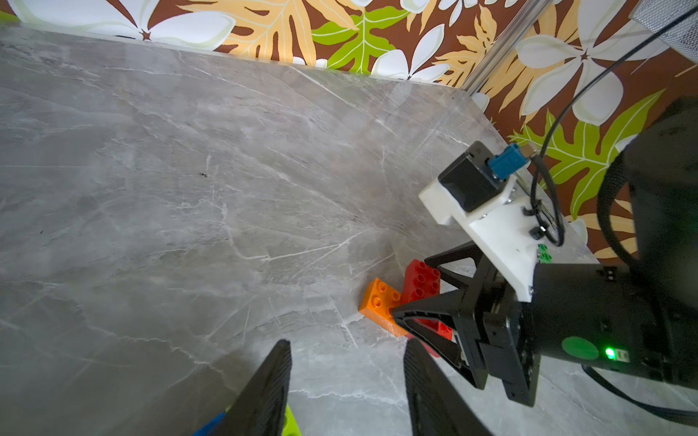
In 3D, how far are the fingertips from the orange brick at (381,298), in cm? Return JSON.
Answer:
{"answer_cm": 15.5}
